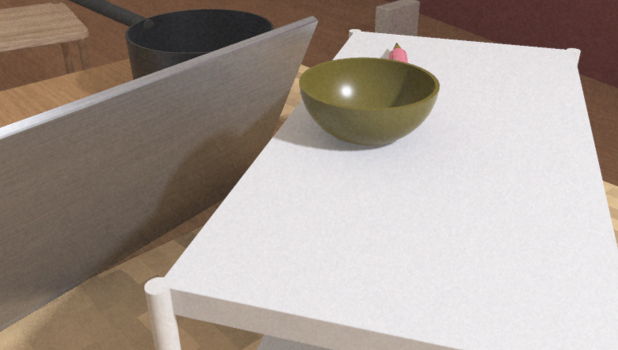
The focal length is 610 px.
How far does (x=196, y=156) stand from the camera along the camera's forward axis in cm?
55.8

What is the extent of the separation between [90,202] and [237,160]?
7.46 inches

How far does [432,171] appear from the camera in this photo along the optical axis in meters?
0.389

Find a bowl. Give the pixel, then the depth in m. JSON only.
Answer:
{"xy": [368, 92], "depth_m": 0.460}

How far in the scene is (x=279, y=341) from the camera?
0.473 m

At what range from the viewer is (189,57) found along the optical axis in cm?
75.2

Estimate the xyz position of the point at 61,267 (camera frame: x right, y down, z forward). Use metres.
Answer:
(-0.206, 0.077, 0.512)

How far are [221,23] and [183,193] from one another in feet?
1.370

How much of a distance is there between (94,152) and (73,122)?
44 mm

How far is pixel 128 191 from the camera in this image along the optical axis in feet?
1.669

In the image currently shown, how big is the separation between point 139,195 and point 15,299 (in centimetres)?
12.6

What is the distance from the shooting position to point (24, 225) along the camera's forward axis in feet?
1.416

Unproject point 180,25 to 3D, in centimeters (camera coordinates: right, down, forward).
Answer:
(-19.3, -22.4, 91.9)

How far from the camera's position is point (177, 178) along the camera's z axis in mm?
561

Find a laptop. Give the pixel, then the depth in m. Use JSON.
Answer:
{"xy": [121, 169], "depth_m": 0.478}

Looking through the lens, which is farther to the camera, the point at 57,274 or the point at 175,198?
the point at 175,198

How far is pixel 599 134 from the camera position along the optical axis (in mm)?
2337

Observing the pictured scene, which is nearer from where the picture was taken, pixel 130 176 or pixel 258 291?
pixel 258 291

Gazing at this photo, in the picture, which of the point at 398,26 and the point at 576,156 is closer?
the point at 576,156
